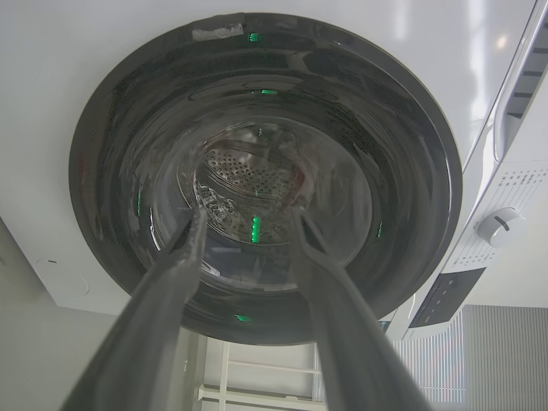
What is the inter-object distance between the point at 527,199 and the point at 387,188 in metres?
0.22

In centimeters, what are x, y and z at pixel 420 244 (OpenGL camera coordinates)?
(18.9, -5.0, -37.6)

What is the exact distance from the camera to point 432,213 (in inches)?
13.80

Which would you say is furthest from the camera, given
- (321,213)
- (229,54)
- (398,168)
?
(321,213)

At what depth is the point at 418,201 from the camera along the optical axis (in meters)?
0.35

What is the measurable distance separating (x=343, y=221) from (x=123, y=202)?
0.32 metres

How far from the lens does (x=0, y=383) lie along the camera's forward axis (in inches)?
19.39

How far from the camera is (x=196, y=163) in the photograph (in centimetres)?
41.6

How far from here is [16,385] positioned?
52.5 cm

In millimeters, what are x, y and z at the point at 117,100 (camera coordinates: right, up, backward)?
(-174, 117, -295)

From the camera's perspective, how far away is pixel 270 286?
19.29 inches

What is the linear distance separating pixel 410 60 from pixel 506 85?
112 mm

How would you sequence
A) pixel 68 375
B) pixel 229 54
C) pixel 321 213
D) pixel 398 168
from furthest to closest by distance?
pixel 68 375 > pixel 321 213 > pixel 398 168 > pixel 229 54

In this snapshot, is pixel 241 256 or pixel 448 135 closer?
pixel 448 135

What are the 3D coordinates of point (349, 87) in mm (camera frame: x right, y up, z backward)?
(77, 121, -287)

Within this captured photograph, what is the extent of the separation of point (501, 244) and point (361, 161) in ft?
0.81

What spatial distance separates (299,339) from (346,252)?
172 millimetres

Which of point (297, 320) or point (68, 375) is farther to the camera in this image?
point (68, 375)

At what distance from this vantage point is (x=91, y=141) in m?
0.32

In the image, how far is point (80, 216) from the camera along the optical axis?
0.38 m

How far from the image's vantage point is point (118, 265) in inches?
16.65

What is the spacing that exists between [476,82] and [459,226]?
0.672 feet

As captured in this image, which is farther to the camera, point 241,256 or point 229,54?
point 241,256
